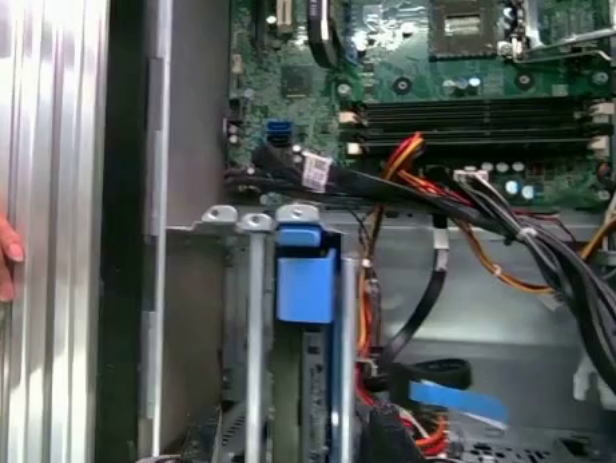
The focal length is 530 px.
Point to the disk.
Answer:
(308, 292)

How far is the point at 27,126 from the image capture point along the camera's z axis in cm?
41.9

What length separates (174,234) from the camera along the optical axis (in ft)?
0.762

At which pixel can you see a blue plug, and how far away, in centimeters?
(460, 402), 17.1 centimeters

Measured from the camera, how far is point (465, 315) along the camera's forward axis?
0.361 meters

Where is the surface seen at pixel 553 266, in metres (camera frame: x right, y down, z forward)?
(0.121, 0.017, 0.273)

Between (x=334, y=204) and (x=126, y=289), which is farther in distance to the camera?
(x=334, y=204)

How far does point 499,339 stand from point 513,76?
0.169m

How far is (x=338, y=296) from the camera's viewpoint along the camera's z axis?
22.9 cm

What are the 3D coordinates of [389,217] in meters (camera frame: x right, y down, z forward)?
(0.054, -0.010, 0.364)

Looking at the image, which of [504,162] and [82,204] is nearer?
[504,162]

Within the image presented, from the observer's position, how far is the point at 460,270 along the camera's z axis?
0.362 m

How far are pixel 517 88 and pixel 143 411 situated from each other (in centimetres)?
28.9

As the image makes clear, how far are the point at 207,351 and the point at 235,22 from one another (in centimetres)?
23.1

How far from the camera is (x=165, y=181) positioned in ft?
0.716

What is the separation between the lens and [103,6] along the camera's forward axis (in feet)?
1.353

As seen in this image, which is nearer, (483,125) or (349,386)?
(349,386)

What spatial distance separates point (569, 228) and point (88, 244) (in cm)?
34.1

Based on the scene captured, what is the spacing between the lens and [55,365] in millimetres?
408
